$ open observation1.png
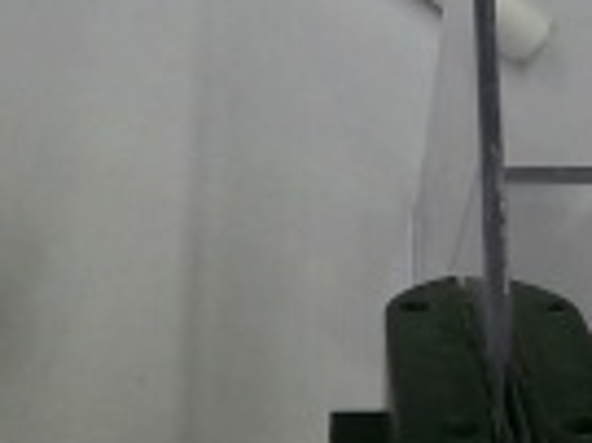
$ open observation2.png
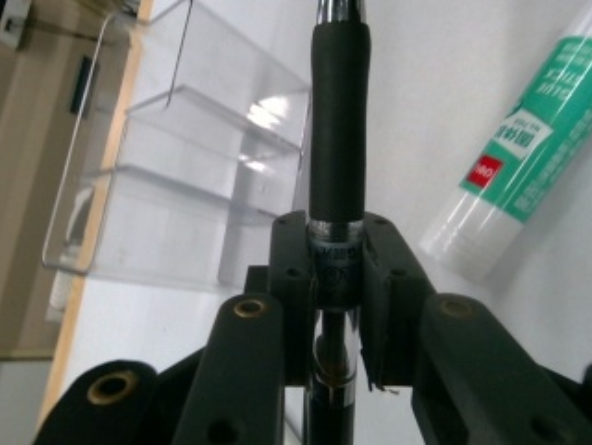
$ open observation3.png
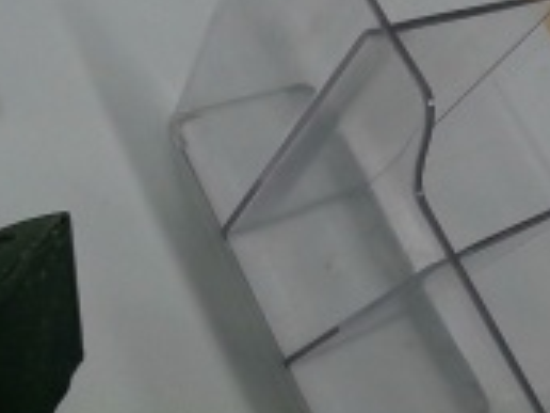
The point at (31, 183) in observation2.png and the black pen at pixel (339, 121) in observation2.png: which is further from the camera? point at (31, 183) in observation2.png
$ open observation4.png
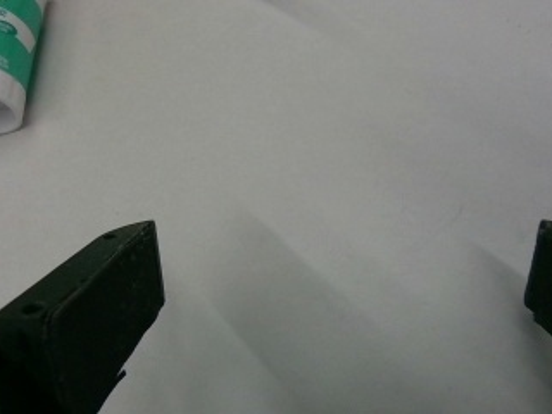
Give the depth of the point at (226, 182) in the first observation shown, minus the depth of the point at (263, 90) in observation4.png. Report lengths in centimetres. 3.6
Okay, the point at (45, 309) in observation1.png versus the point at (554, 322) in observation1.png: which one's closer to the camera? point at (554, 322) in observation1.png
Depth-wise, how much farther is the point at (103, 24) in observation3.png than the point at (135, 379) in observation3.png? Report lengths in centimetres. 4.4
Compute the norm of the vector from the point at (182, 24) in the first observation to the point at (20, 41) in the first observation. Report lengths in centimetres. 3.1
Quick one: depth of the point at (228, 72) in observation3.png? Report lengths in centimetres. 18.4
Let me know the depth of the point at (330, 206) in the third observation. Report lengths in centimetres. 16.2
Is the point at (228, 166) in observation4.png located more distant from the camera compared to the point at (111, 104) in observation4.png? Nope.
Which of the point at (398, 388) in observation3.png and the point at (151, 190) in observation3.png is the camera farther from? point at (151, 190) in observation3.png
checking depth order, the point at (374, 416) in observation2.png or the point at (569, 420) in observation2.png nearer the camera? point at (569, 420) in observation2.png
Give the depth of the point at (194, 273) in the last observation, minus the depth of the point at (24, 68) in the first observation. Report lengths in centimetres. -6.8
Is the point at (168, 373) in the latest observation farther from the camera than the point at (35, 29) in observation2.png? Nope.
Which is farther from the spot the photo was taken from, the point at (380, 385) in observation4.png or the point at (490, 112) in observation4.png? point at (490, 112) in observation4.png
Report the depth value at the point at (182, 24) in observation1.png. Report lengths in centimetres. 19.9
